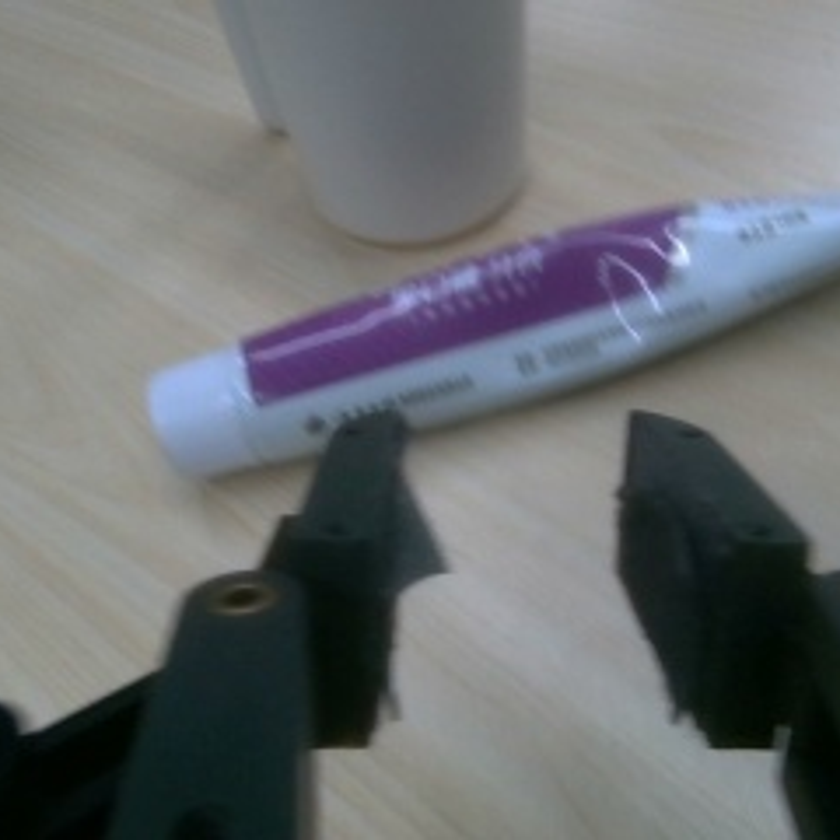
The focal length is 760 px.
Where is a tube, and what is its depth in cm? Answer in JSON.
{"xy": [561, 309], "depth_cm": 17.5}
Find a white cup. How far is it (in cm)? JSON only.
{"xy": [386, 78], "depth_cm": 18.1}
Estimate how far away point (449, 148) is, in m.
0.201
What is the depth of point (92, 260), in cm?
24.5
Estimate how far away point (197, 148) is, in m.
0.277
